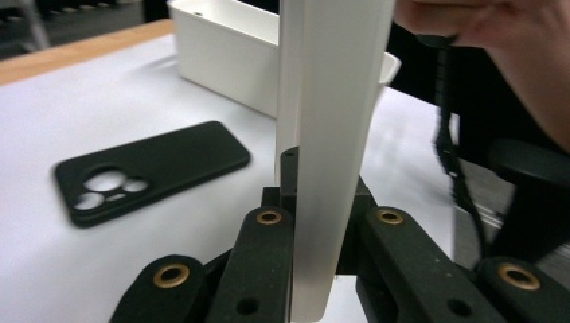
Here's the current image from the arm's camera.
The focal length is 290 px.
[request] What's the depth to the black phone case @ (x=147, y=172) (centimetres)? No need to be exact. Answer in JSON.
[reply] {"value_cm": 26}
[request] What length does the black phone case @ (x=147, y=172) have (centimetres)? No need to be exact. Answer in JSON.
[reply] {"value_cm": 16}
